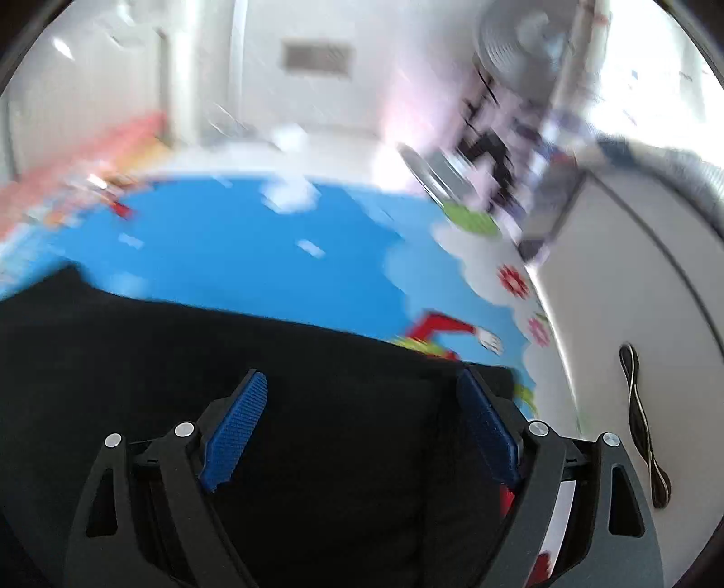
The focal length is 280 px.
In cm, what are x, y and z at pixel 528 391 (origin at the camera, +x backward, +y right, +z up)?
(-17.7, 12.5, -6.9)

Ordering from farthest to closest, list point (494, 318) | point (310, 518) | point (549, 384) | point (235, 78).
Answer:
point (235, 78) → point (494, 318) → point (549, 384) → point (310, 518)

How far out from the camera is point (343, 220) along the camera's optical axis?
281 mm

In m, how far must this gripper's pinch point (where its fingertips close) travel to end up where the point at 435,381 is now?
0.04

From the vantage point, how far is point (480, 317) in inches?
8.66

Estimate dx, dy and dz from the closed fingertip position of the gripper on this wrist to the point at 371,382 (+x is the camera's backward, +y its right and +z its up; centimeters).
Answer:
(-0.2, 0.2, -0.3)

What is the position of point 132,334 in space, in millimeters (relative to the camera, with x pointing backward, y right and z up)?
(-122, -136, -21)

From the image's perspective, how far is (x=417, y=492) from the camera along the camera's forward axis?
115 mm

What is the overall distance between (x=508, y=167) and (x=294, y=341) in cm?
44.8

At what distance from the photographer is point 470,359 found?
19.1cm

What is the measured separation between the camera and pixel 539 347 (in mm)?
208

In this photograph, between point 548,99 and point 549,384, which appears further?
point 548,99

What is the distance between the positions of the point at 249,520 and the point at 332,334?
10.7 cm

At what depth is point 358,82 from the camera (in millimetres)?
526

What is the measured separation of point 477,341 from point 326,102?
2.176 ft

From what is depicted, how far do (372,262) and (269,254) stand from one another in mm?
90

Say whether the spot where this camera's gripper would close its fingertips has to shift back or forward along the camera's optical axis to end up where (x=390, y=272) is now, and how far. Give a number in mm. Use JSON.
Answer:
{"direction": "forward", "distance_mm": 109}

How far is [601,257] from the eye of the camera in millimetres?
173

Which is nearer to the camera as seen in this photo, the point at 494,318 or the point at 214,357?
the point at 214,357

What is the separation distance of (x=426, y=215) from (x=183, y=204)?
0.973ft

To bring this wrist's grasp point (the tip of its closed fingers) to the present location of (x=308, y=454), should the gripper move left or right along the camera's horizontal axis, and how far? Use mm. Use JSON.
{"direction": "left", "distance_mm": 27}

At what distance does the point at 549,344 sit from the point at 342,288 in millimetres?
191

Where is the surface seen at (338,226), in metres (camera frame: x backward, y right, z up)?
(-0.274, -0.026, 0.074)

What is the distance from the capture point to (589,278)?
18.8 cm

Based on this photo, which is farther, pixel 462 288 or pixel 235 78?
pixel 235 78

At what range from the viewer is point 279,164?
17.51 inches

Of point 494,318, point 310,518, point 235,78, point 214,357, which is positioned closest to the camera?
point 310,518
